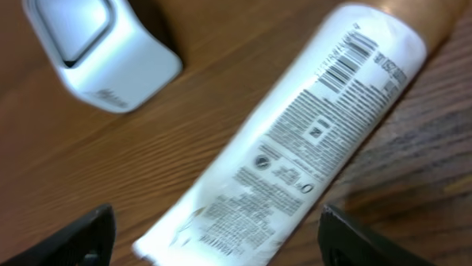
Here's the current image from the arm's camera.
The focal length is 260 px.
**Question:** In order to align with the white tube, should the arm translate left or right?
**Answer:** Pretty sure it's right.

**Question:** how far ahead along the gripper direction is the white tube
**Answer:** Approximately 5.5 centimetres.

